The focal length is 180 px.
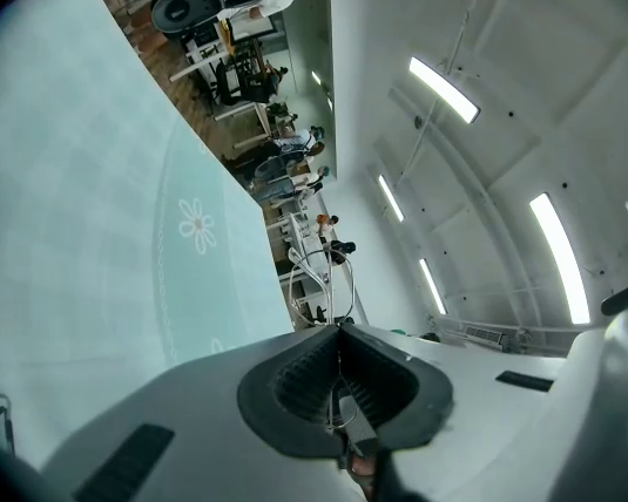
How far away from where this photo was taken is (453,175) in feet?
7.047

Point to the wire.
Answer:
(331, 409)

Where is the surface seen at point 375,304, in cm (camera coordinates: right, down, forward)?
(139.0, 125.7, 388.0)

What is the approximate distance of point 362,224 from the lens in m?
4.424

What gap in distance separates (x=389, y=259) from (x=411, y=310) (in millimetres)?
1335

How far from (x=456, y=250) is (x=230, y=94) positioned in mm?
4574

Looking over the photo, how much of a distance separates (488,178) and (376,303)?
3.315 m

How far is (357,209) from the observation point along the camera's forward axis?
178.75 inches

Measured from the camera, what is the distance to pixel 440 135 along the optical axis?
207.5 centimetres

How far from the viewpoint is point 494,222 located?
181.4cm

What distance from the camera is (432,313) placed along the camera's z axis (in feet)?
11.540

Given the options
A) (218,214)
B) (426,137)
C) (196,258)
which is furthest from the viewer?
(426,137)

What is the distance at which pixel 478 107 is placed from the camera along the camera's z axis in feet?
2.984

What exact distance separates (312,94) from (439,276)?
654.3 cm

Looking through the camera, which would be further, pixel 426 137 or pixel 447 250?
pixel 447 250

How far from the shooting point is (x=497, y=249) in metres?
1.786

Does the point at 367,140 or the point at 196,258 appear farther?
the point at 367,140

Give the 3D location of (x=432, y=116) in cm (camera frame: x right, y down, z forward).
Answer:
(197.4, -229.9, 213.9)
